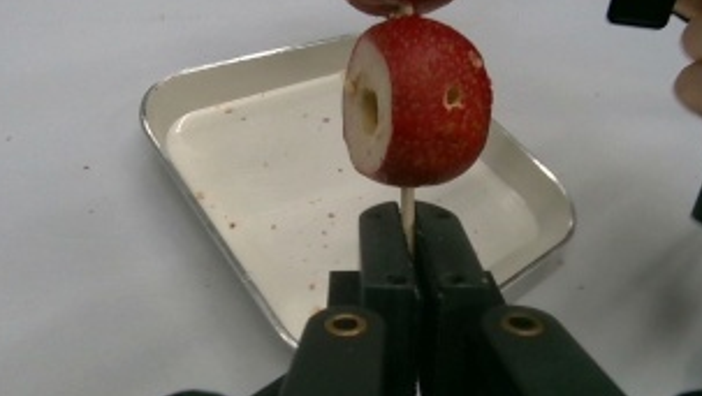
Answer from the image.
### Please tell me the depth of the surface at (x=198, y=292) as seen from the camera. Reply in plain English.
Approximately 172mm.

### Given the surface at (x=211, y=116) and the surface at (x=462, y=160), return the one closer to the camera. Reply in plain English.
The surface at (x=462, y=160) is the nearer one.

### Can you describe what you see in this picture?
My black gripper holds a thin stick with red-skinned, apple-like pieces on it above a shallow metal tray dotted with small crumbs, with part of a hand visible at the right edge.

### Is the small shallow metal tray at (x=244, y=156) nearer to the point the photo was taken from than the surface at (x=406, y=163)? Reply YES or NO.
NO.

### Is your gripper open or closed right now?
My gripper is closed on a thin stick.

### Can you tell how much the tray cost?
No, I can't tell the tray's price from this photo.

